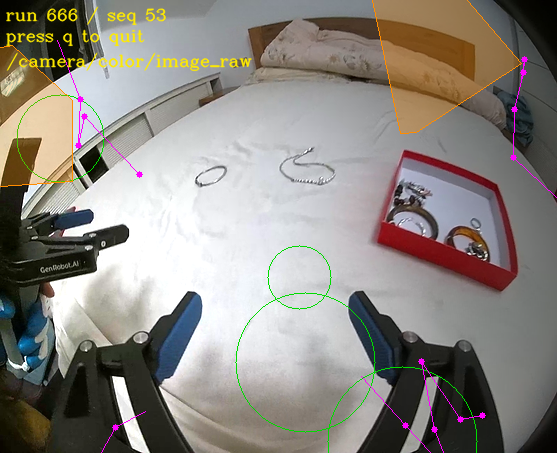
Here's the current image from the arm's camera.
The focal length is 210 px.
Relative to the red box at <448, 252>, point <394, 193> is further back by 10.4 centimetres.
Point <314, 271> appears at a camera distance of 22.9 centimetres.
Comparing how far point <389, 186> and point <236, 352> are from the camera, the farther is point <389, 186>.
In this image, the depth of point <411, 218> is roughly 25.1 centimetres.
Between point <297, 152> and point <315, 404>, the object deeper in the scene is point <297, 152>.
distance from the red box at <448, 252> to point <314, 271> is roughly 16.0 centimetres
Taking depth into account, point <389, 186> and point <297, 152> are 19.7 centimetres apart.
